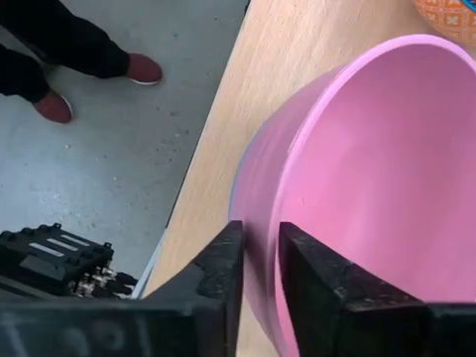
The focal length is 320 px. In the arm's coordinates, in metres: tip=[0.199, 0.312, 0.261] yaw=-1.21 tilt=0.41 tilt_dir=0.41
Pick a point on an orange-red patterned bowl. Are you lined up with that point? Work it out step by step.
Orange-red patterned bowl: at (464, 28)
Spot straight below the gripper: (262, 234)
Offset right in the image ≈ 0.130 m
Offset up in the image ≈ 0.115 m
Image right, in the arm's axes = (cos(yaw), sin(yaw)) = (cos(-1.21), sin(-1.21)) = (0.353, -0.936)
Image up, in the arm's axes = (-sin(yaw), cos(yaw)) = (0.936, 0.353)
Move = offset right · image right + offset up · image up = 0.130 · (0.353, -0.936) + 0.115 · (0.936, 0.353) = (0.154, -0.081) m
New position = tip + move = (0.199, 0.312) + (0.154, -0.081) = (0.353, 0.231) m
Distance to move = √(0.154² + (-0.081)²) = 0.174 m
Lined up (within 0.02 m)? 0.174 ≥ 0.02, so no
